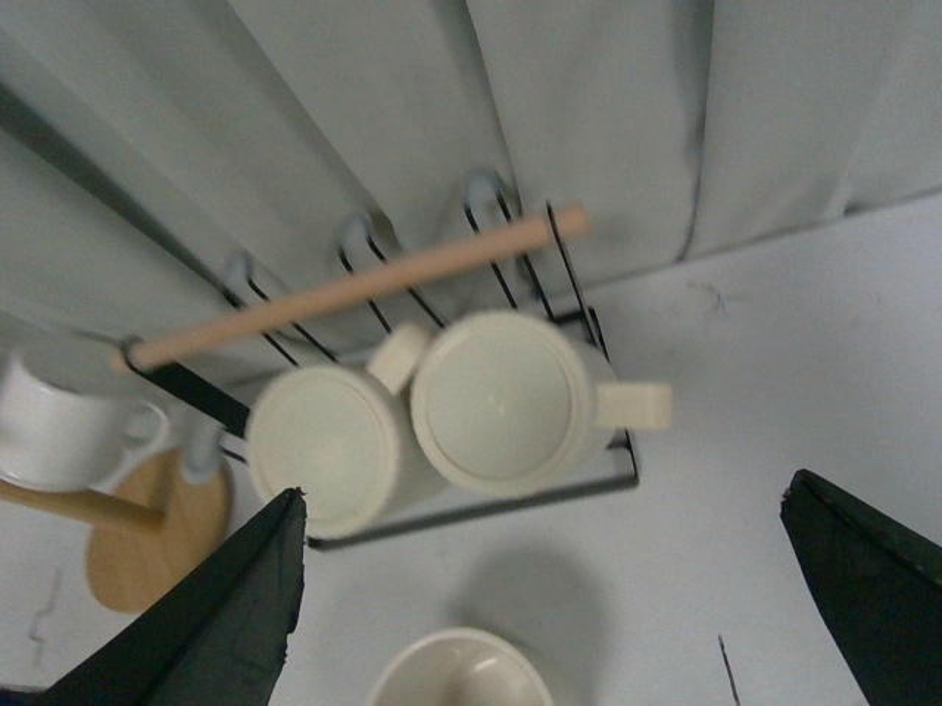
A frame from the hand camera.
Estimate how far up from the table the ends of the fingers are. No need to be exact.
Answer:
26 cm.
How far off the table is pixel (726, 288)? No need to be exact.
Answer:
0 cm.
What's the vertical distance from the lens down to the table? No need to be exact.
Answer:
35 cm.
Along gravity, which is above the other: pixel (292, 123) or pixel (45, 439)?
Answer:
Pixel (292, 123).
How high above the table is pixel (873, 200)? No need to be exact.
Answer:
2 cm.
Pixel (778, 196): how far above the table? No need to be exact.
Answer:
6 cm.
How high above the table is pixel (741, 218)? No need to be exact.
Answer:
4 cm.
